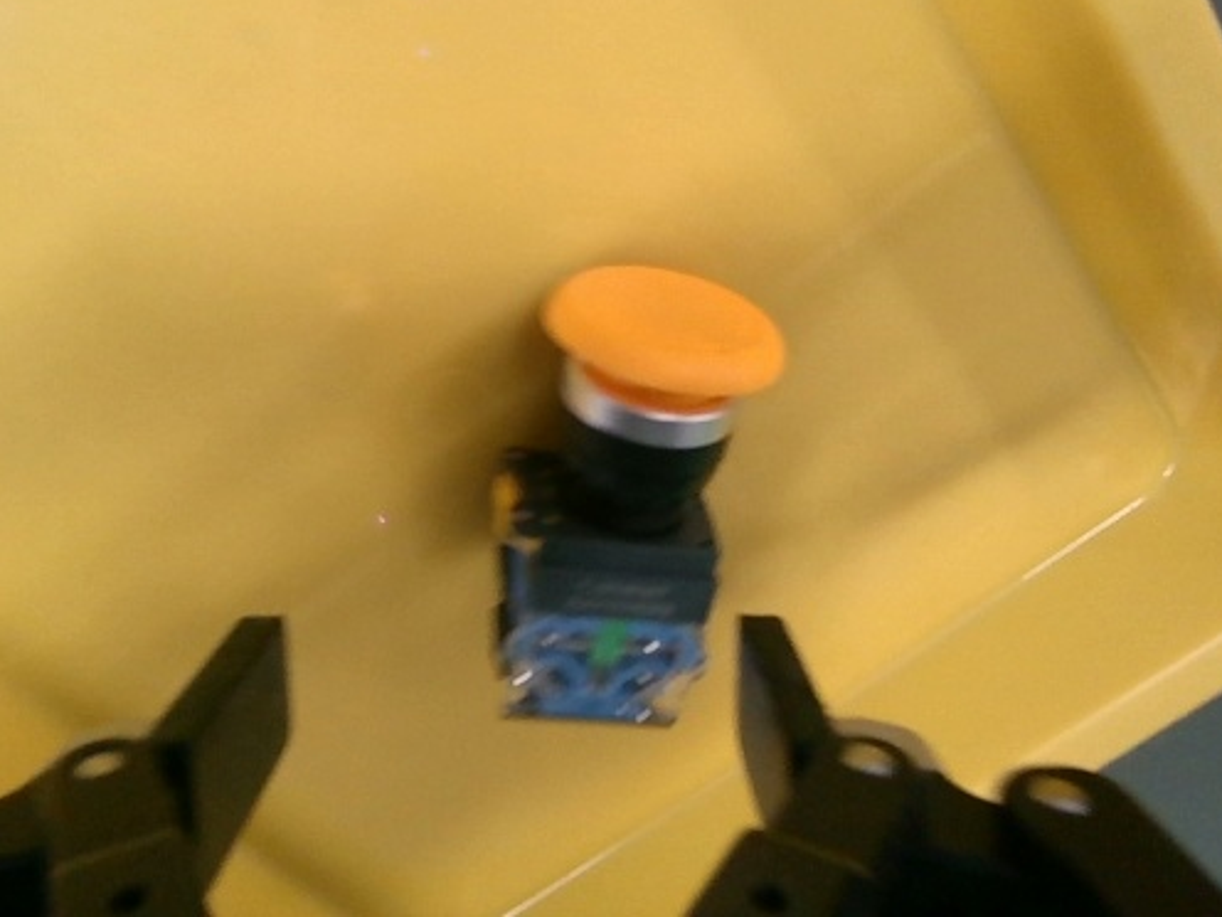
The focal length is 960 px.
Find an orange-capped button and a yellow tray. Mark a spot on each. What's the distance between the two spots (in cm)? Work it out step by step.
Orange-capped button: at (663, 338), depth ≈ 14.7 cm
Yellow tray: at (254, 60), depth ≈ 15.1 cm
Offset in the image plane ≈ 7.8 cm
Depth offset = 15.1 − 14.7 = 0.4 cm
Straight-line distance = √(offset in the image plane² + depth offset²) = √(7.8² + 0.4²) = 7.8 cm
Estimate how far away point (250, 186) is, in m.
0.158
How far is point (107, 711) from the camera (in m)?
0.195
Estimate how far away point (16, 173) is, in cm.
15.3
